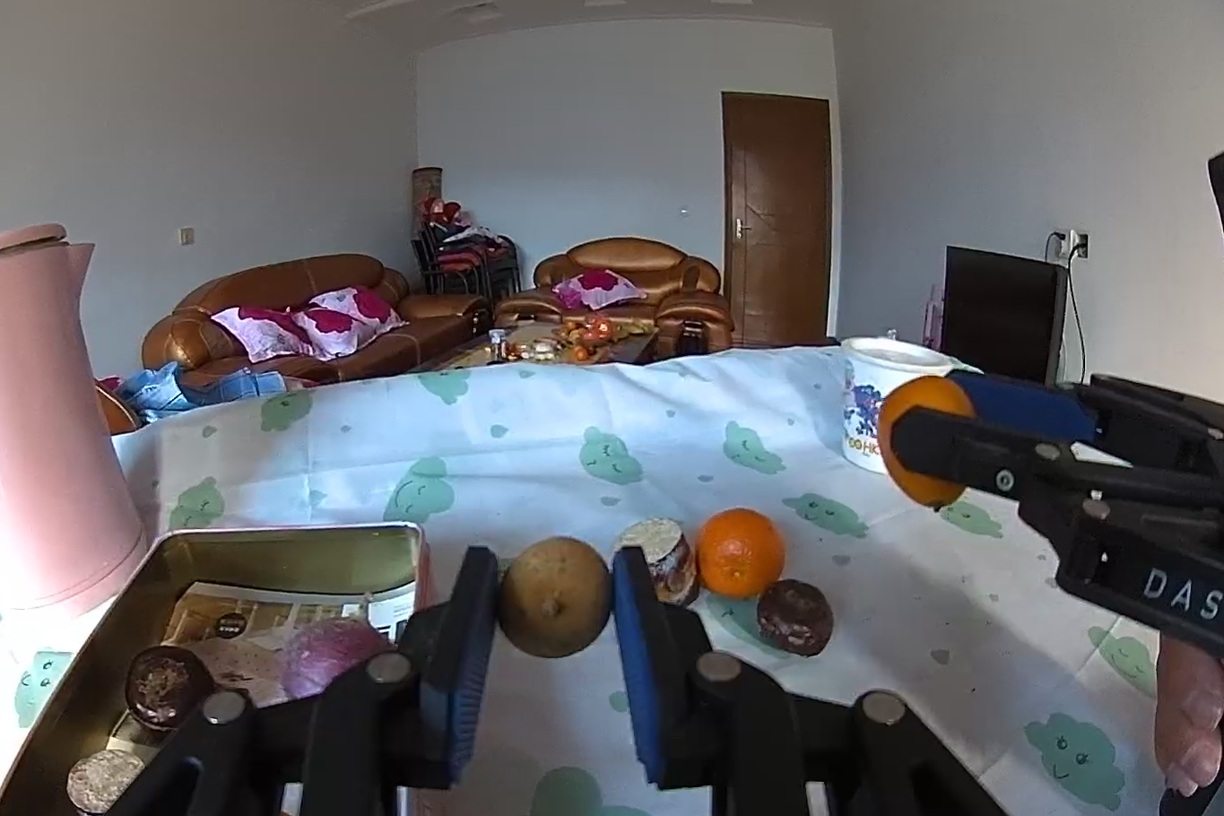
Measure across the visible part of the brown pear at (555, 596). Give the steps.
Real size ≈ 2.6 cm
Edges: (551, 658), (559, 537)
Size in pixels = sqrt((559 - 551)^2 + (658 - 537)^2) = 121 px
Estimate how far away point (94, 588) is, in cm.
23.6
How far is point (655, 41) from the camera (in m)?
3.56
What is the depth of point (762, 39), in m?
3.35
